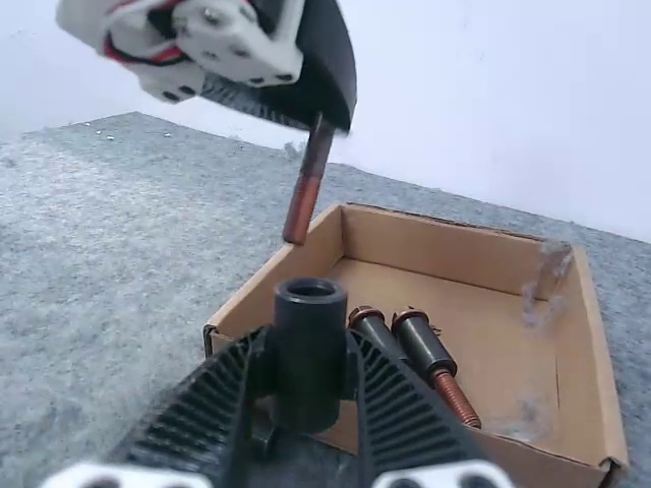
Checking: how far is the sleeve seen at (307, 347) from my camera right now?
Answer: About 4.5 inches from the camera.
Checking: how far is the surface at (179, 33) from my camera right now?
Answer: About 4.3 inches from the camera.
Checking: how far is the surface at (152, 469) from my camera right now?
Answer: About 3.0 inches from the camera.
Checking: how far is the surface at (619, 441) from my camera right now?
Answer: About 6.3 inches from the camera.
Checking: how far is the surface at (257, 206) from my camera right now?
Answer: About 16.8 inches from the camera.
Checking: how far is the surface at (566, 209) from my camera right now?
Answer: About 17.5 inches from the camera.
